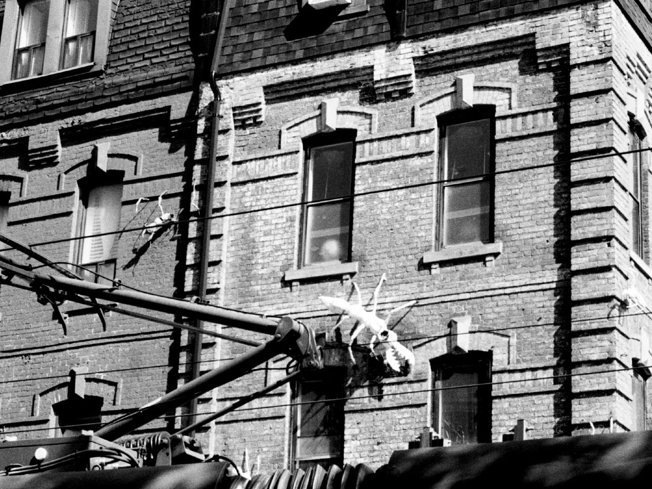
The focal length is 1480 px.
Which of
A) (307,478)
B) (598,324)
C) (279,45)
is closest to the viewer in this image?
(307,478)

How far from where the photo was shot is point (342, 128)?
20.5 m

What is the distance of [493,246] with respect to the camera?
61.9 feet

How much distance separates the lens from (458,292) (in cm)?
1890

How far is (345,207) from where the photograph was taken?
66.8 feet

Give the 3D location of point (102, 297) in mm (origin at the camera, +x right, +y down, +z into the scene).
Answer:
(-1971, 469, 13038)

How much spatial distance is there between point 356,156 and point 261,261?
195 centimetres

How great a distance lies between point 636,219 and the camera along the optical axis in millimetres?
19736

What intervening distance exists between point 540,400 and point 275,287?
13.7ft

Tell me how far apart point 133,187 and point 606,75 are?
7.05 m

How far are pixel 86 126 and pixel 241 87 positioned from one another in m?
2.71

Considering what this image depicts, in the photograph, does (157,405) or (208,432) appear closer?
(157,405)

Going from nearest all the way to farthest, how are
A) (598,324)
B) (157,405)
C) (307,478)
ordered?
(307,478), (157,405), (598,324)

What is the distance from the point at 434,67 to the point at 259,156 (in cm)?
275

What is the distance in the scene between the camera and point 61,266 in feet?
70.6

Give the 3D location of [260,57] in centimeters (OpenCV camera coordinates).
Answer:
(-94, -267, 2126)

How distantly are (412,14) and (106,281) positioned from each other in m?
5.91

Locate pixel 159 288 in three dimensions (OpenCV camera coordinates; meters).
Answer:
(-2.36, 0.62, 20.99)

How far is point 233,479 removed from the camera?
10937mm

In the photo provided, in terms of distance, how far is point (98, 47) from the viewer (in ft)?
74.6

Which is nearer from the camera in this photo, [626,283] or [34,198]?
[626,283]

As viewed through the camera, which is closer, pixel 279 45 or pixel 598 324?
pixel 598 324

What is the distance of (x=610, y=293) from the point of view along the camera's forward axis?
17.9 m
